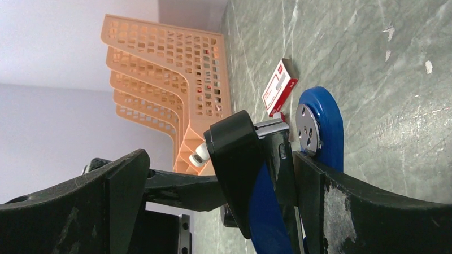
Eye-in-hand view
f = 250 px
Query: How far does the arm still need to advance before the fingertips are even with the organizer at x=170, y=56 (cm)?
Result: Roughly 37.9 centimeters.
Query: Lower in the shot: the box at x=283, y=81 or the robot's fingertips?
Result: The robot's fingertips.
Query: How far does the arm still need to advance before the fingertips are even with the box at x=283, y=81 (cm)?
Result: Roughly 14.9 centimeters.
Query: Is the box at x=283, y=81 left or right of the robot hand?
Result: Right.
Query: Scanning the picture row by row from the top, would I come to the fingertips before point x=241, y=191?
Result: Yes.
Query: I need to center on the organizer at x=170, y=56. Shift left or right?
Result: Left.
